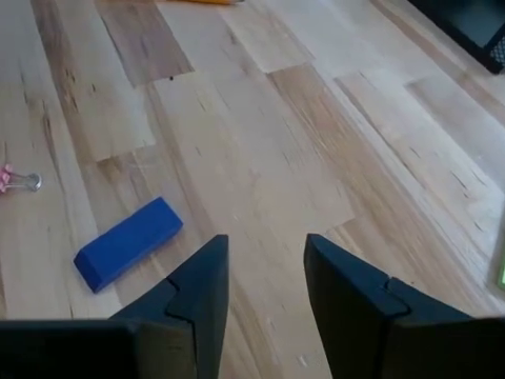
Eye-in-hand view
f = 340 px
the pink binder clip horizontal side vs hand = left
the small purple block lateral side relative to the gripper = left
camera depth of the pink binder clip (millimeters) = 177
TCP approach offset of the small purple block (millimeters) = 44
